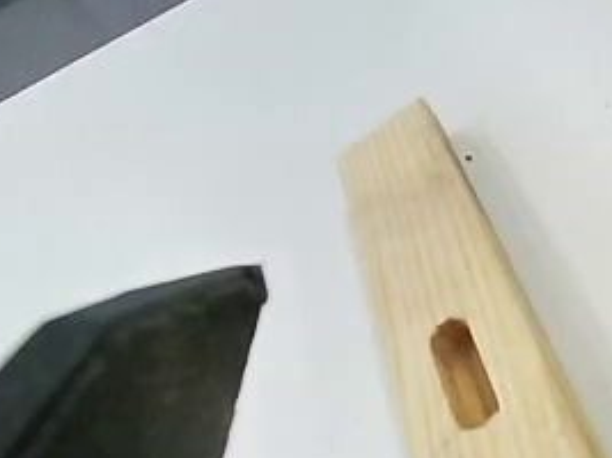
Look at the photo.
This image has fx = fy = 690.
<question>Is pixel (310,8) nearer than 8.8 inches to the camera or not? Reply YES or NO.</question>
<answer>NO</answer>
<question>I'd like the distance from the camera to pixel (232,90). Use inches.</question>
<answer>Looks like 14.7 inches.</answer>
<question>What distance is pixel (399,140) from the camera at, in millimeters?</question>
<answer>Roughly 234 millimeters.</answer>
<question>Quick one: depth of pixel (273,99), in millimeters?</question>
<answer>About 347 millimeters.</answer>
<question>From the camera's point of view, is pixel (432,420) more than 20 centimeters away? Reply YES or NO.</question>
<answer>NO</answer>
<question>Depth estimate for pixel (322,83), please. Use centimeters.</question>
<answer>It's about 33.4 centimeters away.</answer>
